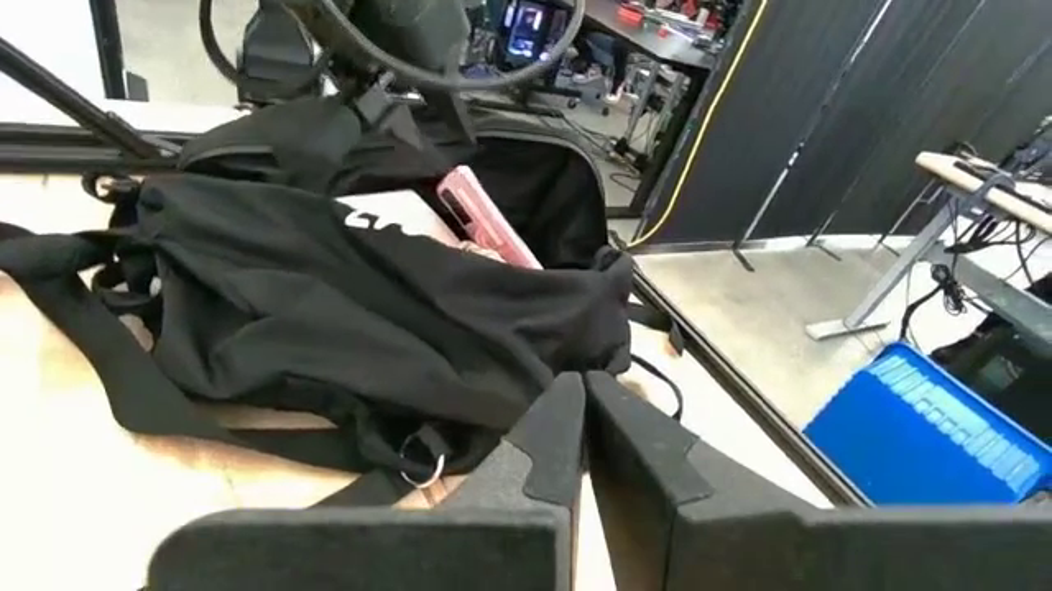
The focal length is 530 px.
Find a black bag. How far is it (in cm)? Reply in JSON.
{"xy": [367, 327], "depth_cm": 36.2}
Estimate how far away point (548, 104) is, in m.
4.027
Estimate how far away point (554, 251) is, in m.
0.542
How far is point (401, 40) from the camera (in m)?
0.306
